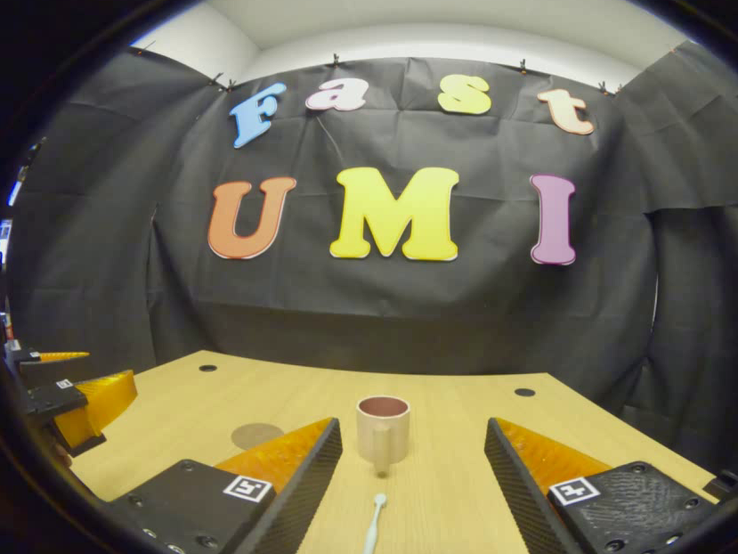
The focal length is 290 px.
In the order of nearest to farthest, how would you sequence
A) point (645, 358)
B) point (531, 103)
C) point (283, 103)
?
1. point (645, 358)
2. point (531, 103)
3. point (283, 103)

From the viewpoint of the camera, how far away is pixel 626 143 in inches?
23.25

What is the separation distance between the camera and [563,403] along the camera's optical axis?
435 millimetres

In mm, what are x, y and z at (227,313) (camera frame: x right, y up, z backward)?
(-460, -118, -831)

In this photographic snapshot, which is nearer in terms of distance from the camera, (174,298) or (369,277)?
(369,277)

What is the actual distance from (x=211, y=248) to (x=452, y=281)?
31.32 inches

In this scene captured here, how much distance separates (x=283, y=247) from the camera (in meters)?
0.841

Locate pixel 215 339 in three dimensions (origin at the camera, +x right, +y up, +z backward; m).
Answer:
(-0.525, -0.220, -0.840)

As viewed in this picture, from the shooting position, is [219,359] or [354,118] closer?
[219,359]

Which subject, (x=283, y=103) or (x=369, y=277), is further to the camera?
(x=283, y=103)

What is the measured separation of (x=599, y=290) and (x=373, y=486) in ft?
2.549

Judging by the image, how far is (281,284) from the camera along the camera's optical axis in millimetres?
816

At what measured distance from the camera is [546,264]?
0.657 metres

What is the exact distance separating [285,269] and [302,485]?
78.9 centimetres

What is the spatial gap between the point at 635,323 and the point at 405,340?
2.324ft

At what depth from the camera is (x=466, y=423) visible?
16.41 inches

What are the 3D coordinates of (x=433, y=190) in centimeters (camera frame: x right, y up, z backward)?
(17.6, 28.4, -76.7)

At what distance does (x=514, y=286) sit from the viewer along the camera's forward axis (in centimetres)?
67.6

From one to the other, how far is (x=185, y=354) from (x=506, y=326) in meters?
1.073

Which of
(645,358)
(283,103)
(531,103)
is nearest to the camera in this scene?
(645,358)

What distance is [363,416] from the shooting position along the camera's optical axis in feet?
1.054

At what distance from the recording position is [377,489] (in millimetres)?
261

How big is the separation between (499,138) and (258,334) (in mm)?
1022
